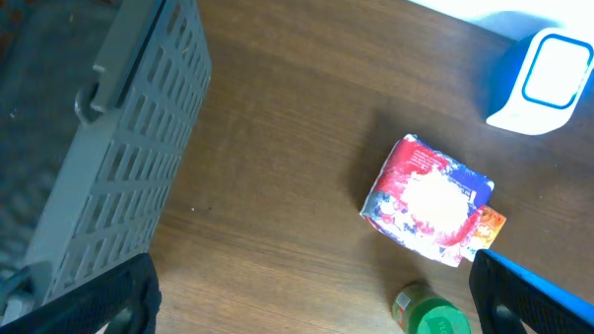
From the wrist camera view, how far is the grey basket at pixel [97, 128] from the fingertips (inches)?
The grey basket at pixel [97, 128] sits 5.7 in from the gripper's fingertips.
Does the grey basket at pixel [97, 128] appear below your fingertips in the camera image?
No.
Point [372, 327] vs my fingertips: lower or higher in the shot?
In the shot, point [372, 327] appears lower than the fingertips.
